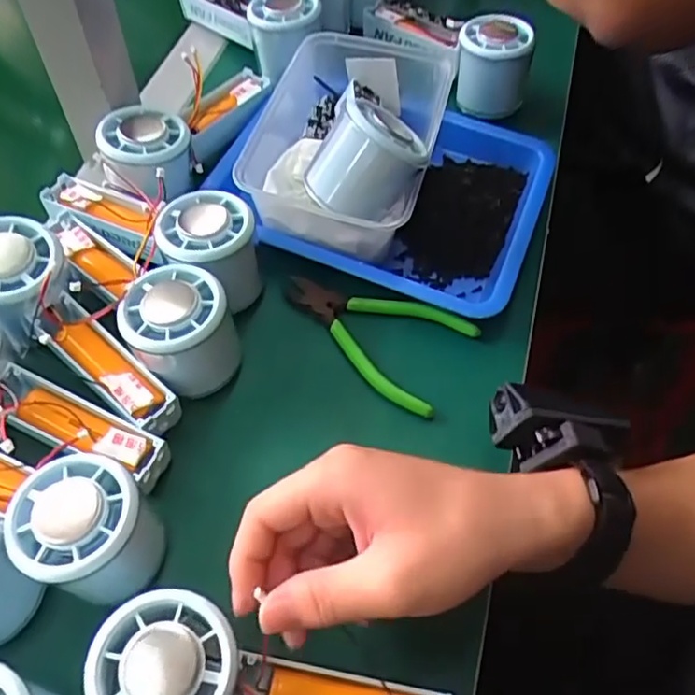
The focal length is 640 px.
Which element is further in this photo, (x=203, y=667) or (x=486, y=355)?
(x=486, y=355)

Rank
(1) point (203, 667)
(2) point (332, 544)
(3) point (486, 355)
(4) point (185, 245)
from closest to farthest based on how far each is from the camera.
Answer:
(1) point (203, 667), (2) point (332, 544), (4) point (185, 245), (3) point (486, 355)

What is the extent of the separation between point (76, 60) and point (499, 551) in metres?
0.38

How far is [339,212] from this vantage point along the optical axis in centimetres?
37.8

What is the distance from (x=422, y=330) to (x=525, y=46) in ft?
0.76

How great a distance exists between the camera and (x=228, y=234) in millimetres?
373

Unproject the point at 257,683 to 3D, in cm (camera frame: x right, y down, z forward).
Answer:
(-3.9, 14.6, 27.8)

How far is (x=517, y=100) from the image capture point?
1.654 feet

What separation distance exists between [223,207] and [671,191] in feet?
1.60

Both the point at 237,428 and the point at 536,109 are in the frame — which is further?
the point at 536,109

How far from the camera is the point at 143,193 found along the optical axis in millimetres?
408

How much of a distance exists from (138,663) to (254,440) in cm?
14.8

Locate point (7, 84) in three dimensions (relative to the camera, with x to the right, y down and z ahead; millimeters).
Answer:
(-472, -365, 888)

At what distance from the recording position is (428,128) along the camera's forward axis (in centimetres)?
51.0

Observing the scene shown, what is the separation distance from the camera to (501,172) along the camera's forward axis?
1.567ft

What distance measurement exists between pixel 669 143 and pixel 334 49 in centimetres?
33.1

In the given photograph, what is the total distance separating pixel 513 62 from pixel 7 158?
85.9 centimetres

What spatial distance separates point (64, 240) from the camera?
0.40m

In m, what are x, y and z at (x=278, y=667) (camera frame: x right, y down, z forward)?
(-0.030, 0.140, 0.279)

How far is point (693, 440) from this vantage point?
1.27 metres

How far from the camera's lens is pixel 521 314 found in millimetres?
422

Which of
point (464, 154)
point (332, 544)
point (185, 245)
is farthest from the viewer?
point (464, 154)

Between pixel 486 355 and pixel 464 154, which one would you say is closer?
pixel 486 355
